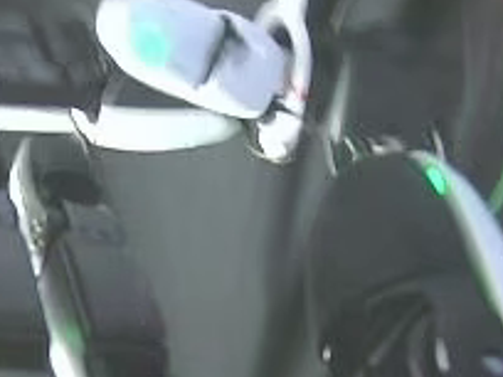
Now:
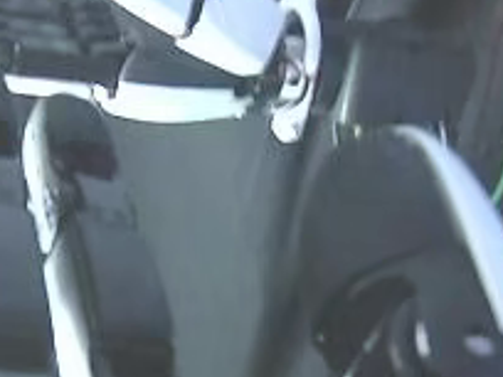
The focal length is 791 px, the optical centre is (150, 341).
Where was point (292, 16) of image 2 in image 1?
[278, 27]
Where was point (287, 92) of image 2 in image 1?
[275, 107]
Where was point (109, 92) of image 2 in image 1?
[90, 116]
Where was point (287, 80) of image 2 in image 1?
[277, 98]
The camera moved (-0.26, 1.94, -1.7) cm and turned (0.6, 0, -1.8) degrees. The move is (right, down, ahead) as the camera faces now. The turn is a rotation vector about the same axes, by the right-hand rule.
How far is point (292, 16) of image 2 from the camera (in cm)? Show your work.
Same point in image 1: (278, 27)
Lens distortion: small
Without the rotation = (278, 27) rotated by (-0.6, 0, 1.8) degrees = (287, 41)
Parallax in y = 41 - 16 = 25 px
Pixels from centre = 41 - 341 = -300 px
Depth = (focal length × move down - pixels from centre × move ahead) / parallax = (791 × 1.94 - (-300) × (-1.7)) / 25 = (1534.54 - 510) / 25 = 1024.54 / 25 = 41.0 cm
